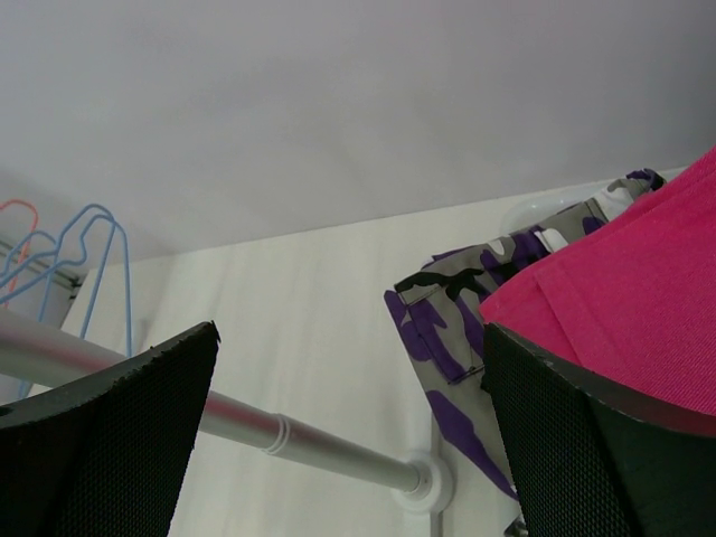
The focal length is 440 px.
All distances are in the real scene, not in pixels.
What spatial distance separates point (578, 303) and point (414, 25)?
11.49 inches

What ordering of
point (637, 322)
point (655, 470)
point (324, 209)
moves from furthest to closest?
point (324, 209) → point (637, 322) → point (655, 470)

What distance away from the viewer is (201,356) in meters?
0.134

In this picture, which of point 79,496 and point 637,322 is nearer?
point 79,496

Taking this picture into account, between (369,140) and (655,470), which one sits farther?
(369,140)

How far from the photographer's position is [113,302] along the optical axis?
0.848m

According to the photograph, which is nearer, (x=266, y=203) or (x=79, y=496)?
(x=79, y=496)

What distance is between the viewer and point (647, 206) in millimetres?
293

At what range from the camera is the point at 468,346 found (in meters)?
0.345

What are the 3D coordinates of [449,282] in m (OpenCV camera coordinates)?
(0.077, 0.009, 0.373)

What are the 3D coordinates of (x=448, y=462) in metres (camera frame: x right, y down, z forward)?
(0.093, 0.195, 0.448)

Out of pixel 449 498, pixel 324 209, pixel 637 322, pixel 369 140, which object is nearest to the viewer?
pixel 637 322

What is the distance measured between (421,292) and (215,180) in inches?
15.77

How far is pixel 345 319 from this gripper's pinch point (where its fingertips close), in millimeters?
449

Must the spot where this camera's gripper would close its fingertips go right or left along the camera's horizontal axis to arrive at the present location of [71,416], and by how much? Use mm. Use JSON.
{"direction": "left", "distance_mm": 45}

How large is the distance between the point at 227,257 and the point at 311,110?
35.6 cm

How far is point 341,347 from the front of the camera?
0.577 m

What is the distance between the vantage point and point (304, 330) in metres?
0.616

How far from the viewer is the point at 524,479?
0.114 metres

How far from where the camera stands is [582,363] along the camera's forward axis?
0.261m

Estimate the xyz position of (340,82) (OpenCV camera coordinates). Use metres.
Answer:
(-0.018, -0.203, 0.466)

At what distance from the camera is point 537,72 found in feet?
1.399

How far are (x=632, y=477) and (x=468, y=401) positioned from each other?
0.267 metres

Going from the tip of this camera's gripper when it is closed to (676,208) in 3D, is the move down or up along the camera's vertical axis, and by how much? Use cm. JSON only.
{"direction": "up", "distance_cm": 6.1}

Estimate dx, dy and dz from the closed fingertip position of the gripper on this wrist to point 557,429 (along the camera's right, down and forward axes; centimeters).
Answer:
(4.7, 1.4, -5.4)

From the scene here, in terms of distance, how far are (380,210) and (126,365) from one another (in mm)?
562

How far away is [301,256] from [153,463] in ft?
1.953
